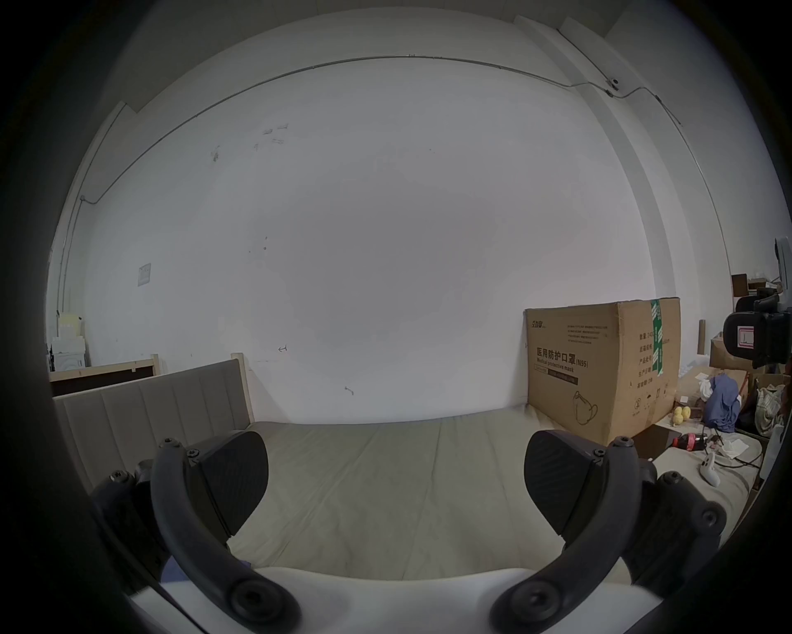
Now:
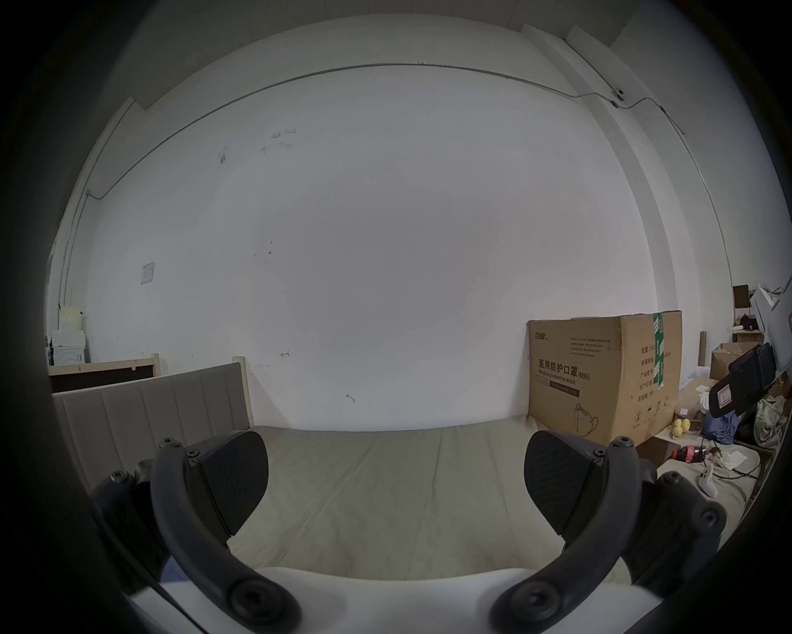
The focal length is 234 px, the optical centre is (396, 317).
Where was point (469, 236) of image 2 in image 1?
[463, 226]
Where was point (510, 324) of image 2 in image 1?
[506, 314]
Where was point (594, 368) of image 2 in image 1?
[592, 355]
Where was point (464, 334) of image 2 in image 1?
[461, 324]
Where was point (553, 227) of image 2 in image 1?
[549, 215]
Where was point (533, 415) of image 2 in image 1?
[533, 403]
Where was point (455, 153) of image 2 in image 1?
[448, 144]
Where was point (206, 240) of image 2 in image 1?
[202, 238]
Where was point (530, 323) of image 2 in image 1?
[527, 312]
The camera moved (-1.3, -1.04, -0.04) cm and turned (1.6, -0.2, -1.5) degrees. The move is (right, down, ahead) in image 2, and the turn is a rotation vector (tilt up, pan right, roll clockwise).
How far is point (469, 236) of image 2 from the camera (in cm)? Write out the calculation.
Same point in image 1: (463, 226)
Lens distortion: too large to triangulate
Depth by eye: about 112.7 cm
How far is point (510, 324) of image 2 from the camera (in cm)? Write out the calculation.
Same point in image 1: (506, 314)
Lens distortion: too large to triangulate
Depth by eye: about 110.9 cm
